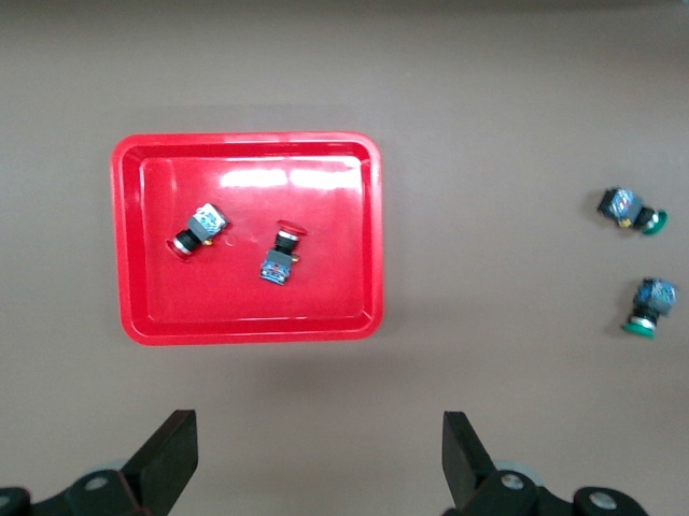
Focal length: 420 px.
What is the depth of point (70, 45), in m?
0.52
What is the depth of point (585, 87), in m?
0.56
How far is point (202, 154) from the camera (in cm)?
53.3
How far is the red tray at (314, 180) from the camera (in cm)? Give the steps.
Real size ≈ 33.2 cm
Edge pixels: (116, 240), (381, 235)
Size in the image = √((381 - 116)² + (240 - 235)²) = 265 px
Depth = focal length · real size / size in the image = 420 · 33.2 / 265 = 52.6 cm
